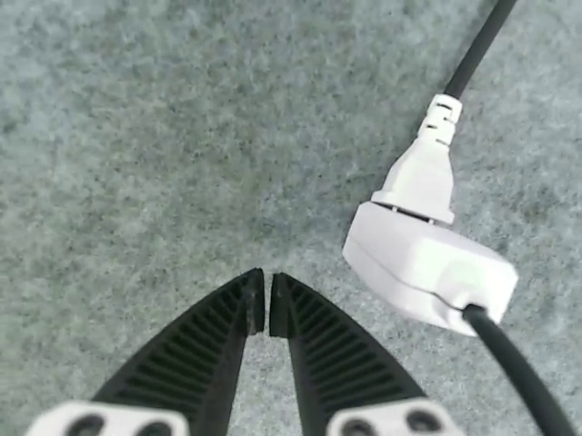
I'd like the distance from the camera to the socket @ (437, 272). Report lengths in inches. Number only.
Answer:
3.6
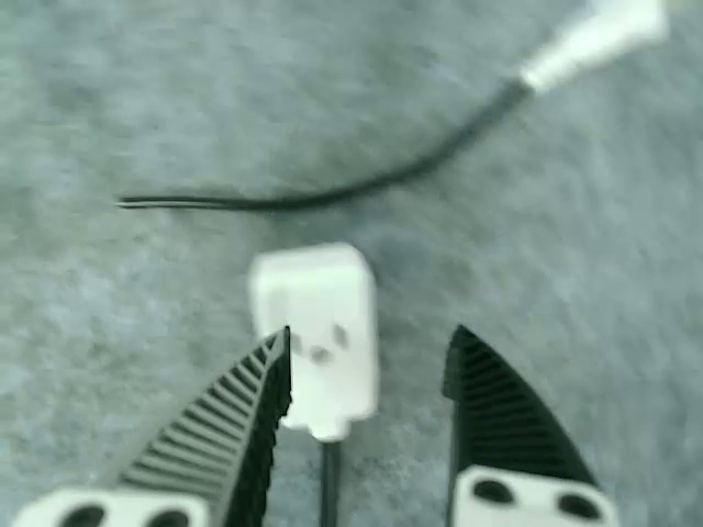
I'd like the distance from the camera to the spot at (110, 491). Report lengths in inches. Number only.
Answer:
2.9
